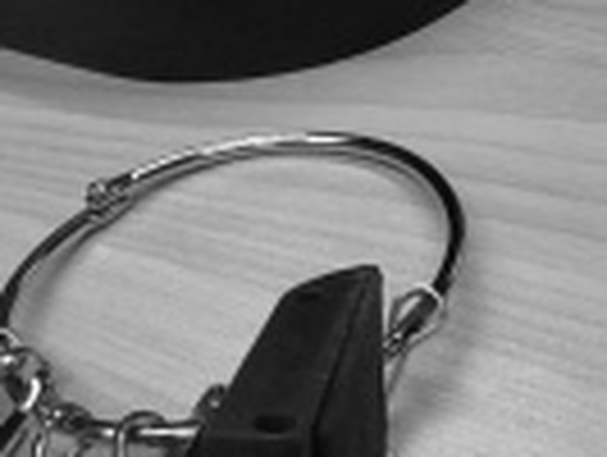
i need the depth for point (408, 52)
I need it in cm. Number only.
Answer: 23.9
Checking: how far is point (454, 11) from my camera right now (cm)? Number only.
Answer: 24.9
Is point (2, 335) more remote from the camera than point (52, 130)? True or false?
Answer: False
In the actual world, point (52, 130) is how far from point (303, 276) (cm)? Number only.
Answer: 8.2
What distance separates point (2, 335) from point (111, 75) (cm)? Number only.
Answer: 8.9
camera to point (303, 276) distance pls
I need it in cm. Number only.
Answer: 19.3
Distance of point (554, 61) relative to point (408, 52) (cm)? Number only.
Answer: 3.5
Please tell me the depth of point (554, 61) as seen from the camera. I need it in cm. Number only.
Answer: 22.6
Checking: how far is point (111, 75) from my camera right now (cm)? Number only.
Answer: 25.5
